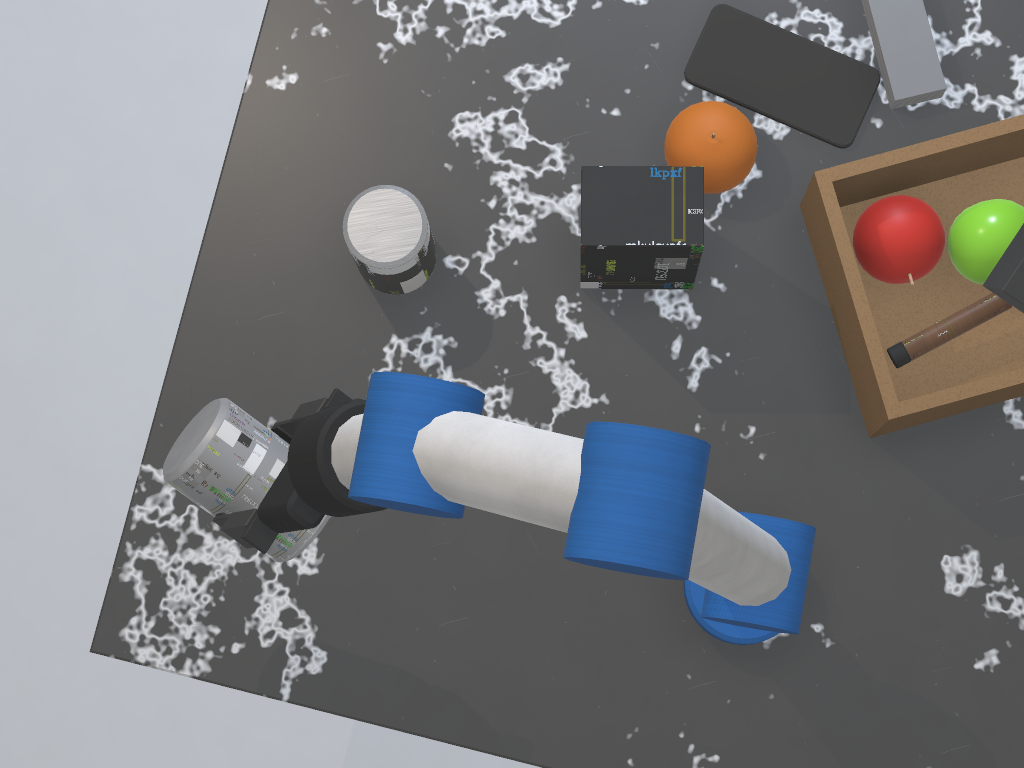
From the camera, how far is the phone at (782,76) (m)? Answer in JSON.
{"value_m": 1.94}
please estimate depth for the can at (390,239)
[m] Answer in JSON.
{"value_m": 1.81}
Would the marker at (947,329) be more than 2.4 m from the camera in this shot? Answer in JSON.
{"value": false}
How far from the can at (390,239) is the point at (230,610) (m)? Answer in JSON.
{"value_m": 0.33}
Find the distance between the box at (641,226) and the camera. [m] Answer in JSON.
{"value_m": 1.75}
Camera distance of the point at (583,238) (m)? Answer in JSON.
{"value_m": 1.75}
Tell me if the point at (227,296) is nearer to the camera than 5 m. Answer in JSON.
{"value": true}
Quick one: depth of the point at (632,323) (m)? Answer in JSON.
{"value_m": 1.92}
